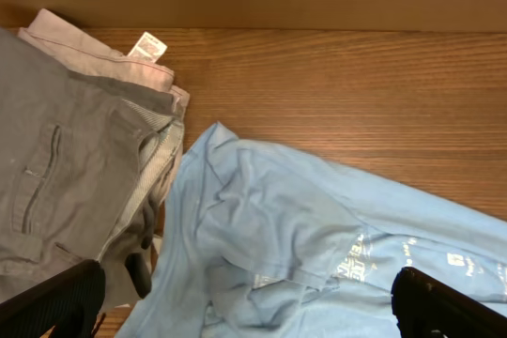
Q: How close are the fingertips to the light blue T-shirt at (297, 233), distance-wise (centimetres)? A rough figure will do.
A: That's about 29 cm.
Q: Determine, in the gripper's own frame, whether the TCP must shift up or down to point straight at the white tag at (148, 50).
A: The gripper should go up.
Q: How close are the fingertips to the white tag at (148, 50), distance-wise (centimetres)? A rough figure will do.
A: That's about 39 cm.
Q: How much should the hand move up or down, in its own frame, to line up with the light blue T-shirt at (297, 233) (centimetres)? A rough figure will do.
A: It's 16 cm down in the gripper's frame.
